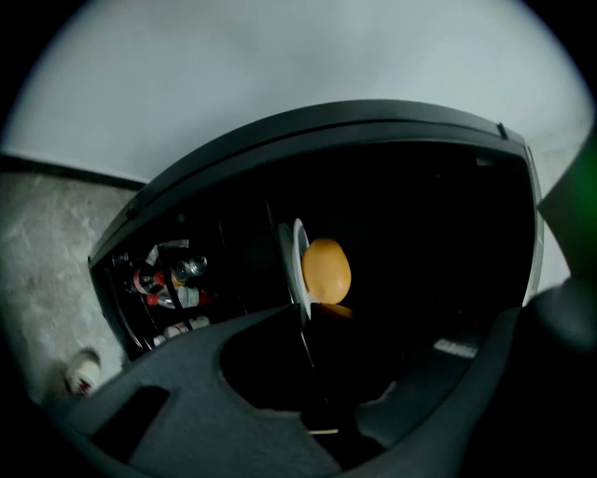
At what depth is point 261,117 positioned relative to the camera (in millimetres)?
286

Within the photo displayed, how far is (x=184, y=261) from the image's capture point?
288 mm

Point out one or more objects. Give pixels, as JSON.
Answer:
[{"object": "food", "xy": [325, 271]}, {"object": "plate", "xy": [296, 251]}]
